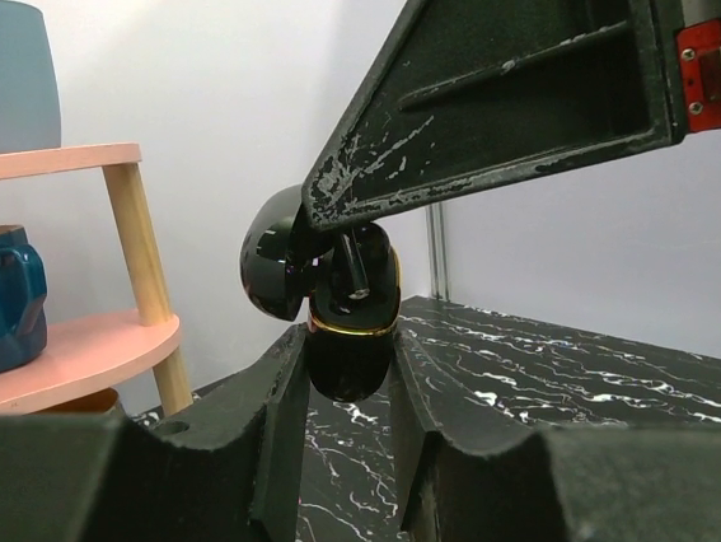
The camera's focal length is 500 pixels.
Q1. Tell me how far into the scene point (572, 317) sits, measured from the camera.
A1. Point (572, 317) sits about 87.0 centimetres away.

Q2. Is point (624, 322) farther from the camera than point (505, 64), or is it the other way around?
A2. The farther one is point (624, 322).

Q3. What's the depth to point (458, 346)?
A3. Its depth is about 79.1 centimetres.

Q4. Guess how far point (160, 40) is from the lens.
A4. It's roughly 66.2 centimetres from the lens.

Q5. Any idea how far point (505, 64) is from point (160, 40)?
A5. They're about 68.6 centimetres apart.

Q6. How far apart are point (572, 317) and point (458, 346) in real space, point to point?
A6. roughly 23.3 centimetres

